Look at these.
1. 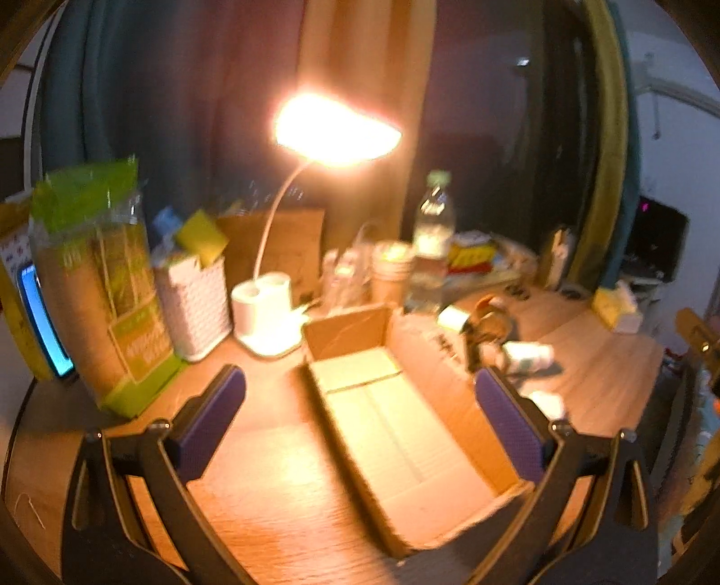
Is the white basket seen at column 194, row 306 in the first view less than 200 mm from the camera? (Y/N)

N

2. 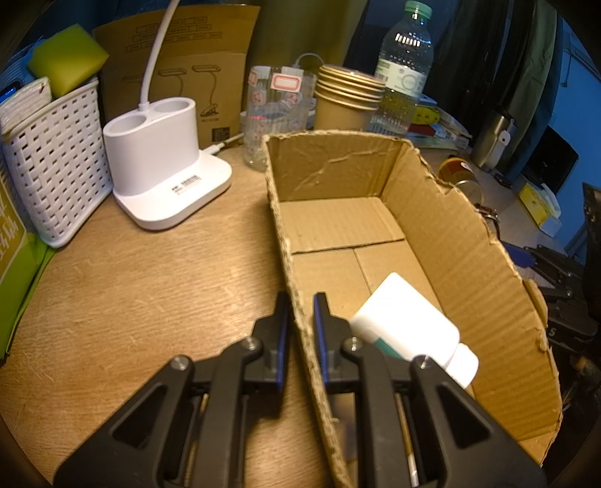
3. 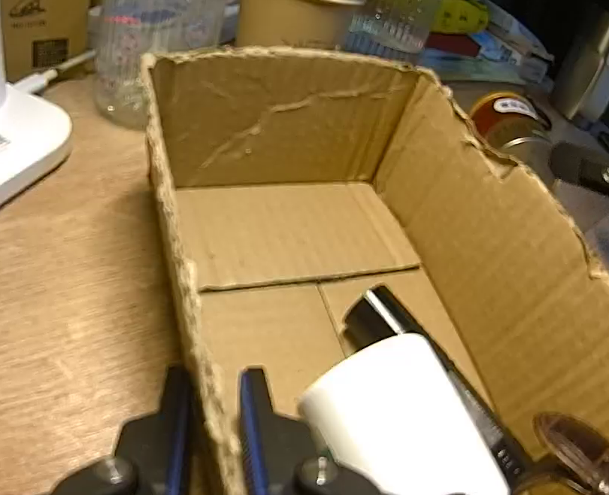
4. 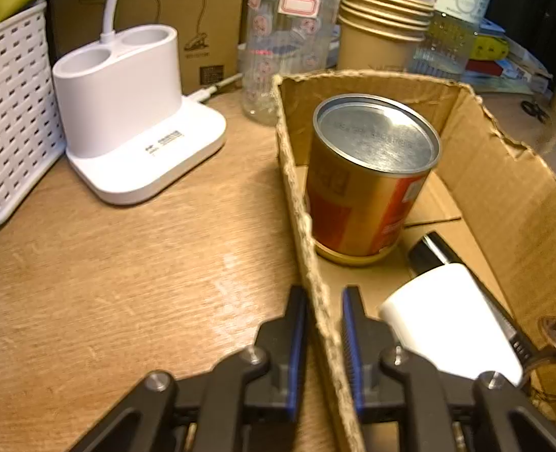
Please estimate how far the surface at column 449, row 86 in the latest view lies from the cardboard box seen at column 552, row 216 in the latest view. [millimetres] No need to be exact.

101 mm

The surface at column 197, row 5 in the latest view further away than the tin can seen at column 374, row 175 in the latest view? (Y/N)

Y

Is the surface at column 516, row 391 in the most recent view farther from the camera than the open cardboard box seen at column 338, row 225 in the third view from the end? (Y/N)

N

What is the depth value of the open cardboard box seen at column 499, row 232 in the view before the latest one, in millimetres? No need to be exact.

165 mm

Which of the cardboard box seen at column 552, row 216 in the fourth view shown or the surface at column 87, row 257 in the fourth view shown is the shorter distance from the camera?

The cardboard box seen at column 552, row 216 in the fourth view shown

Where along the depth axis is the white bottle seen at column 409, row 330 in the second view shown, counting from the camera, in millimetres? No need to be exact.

93 mm

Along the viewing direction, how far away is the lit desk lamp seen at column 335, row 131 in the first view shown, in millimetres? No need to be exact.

223 mm

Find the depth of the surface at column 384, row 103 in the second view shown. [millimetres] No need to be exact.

218 mm

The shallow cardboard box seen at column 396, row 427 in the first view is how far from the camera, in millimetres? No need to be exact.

258 mm

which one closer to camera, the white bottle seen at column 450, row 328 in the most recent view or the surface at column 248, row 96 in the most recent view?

The white bottle seen at column 450, row 328 in the most recent view

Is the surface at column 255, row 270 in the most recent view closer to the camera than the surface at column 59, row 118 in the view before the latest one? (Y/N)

Y

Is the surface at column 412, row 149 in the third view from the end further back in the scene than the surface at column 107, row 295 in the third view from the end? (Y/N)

Y

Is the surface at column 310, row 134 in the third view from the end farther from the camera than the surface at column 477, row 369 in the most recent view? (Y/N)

Y

